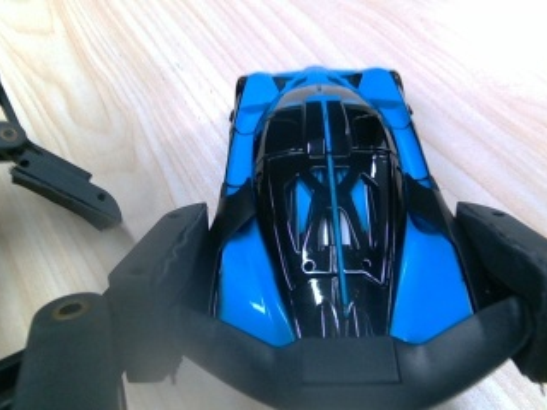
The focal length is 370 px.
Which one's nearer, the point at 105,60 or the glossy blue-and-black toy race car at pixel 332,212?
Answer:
the glossy blue-and-black toy race car at pixel 332,212
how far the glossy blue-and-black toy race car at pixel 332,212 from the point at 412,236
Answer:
1.9 cm
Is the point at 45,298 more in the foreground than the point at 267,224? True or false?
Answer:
false
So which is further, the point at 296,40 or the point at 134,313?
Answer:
the point at 296,40
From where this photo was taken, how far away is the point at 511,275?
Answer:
7.1 cm
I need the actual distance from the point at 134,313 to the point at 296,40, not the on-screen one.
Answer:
17.8 cm
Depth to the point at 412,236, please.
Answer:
8.3 cm
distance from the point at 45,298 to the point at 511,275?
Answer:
16.4 cm
